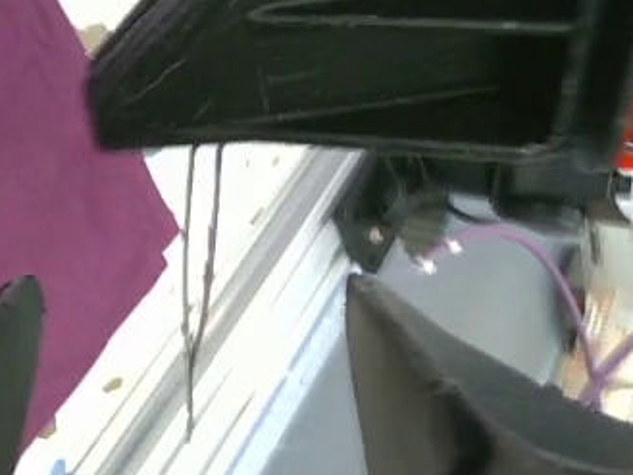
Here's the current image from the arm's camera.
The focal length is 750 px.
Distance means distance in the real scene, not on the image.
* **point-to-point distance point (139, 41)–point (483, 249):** 0.615 m
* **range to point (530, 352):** 0.877 m
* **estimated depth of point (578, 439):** 0.075 m
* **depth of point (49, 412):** 0.303 m
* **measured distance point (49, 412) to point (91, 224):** 0.078 m
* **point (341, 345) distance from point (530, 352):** 0.437 m
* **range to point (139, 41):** 0.118 m
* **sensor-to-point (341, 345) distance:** 0.503 m
